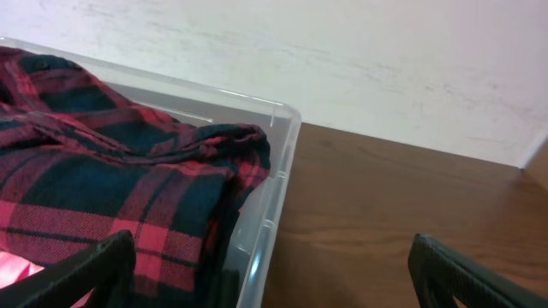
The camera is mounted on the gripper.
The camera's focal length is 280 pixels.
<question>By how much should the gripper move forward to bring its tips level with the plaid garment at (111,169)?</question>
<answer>8 centimetres</answer>
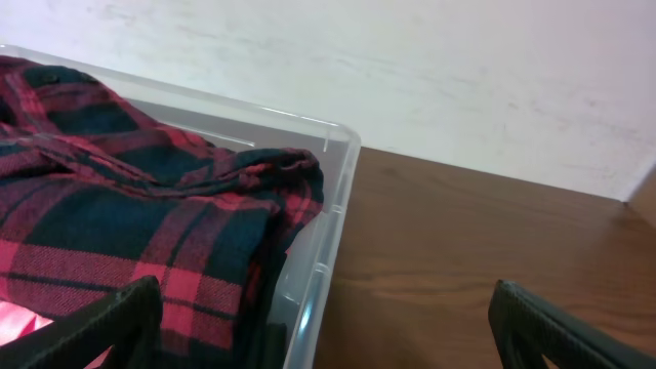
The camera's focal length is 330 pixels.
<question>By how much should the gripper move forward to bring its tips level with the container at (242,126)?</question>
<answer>26 centimetres</answer>
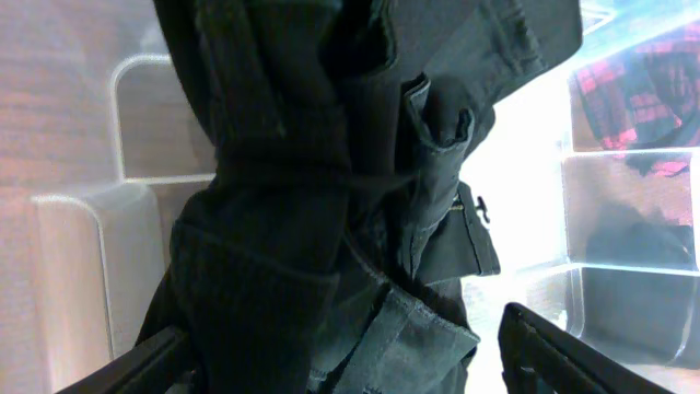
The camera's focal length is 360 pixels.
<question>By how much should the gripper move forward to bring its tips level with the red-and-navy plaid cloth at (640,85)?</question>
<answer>25 centimetres</answer>
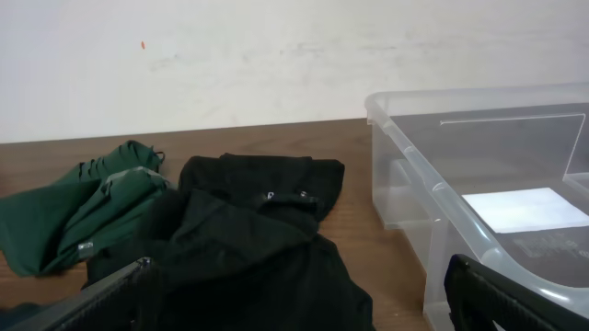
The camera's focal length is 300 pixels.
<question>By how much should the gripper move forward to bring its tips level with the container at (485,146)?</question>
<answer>28 centimetres</answer>
